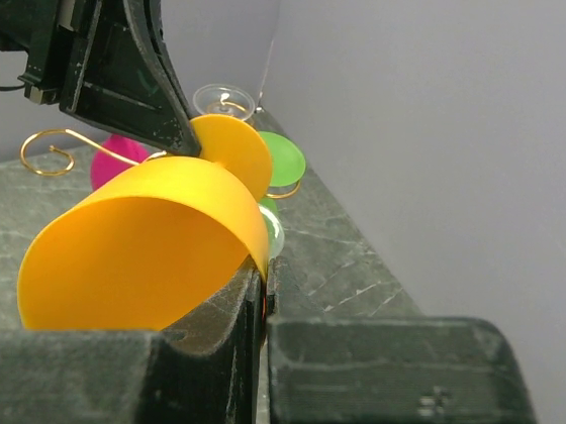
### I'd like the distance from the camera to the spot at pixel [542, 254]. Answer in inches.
20.9 in

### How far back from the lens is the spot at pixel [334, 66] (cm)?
75.2 cm

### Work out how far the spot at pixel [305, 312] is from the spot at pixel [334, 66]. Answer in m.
0.733 m

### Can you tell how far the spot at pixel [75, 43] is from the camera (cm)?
22.6 cm

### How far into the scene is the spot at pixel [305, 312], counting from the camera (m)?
0.089 m

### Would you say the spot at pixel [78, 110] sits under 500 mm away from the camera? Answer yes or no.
yes

